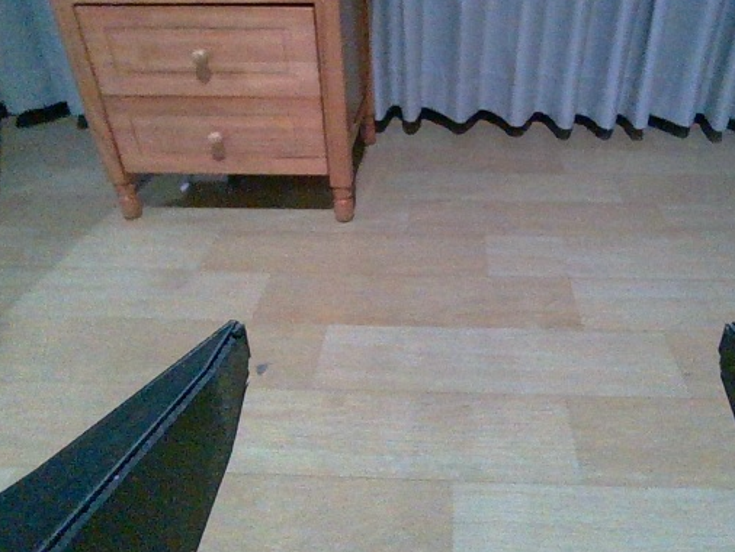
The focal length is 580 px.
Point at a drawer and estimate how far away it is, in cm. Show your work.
Pixel: (147, 51)
Edge pixels: (87, 51), (315, 51)
Apparent size = 315 − 87 = 228 px
Physical size ≈ 36.6 cm
Depth = focal length × physical size / apparent size = 580 × 36.6 / 228 = 93.1 cm
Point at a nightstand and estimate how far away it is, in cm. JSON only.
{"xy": [215, 34], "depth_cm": 89.9}
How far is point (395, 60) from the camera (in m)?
1.285
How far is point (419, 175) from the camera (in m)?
1.304
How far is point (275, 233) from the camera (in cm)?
111.6
